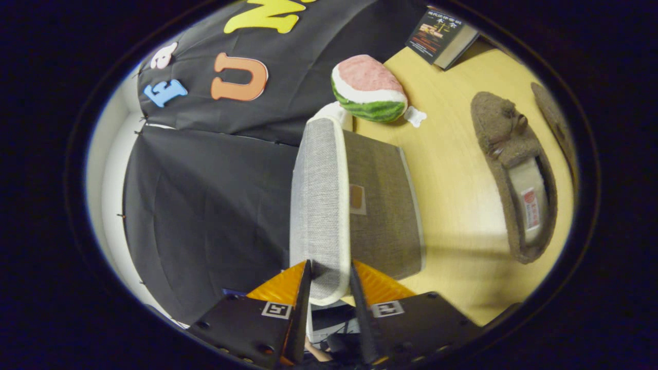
Input: How far is it from the wooden table seen at [455, 221] over to the watermelon-slice plush seen at [367, 88], in centimetres? Digits only.
Output: 32.1
Input: How far is it from the storage box seen at [383, 215] over to the spot at [286, 157], in centimetres? Digits only.
Output: 89.8
Input: How far is it from the spot at [280, 150] over to the spot at [353, 167], in centimetres? Digits only.
Output: 86.9
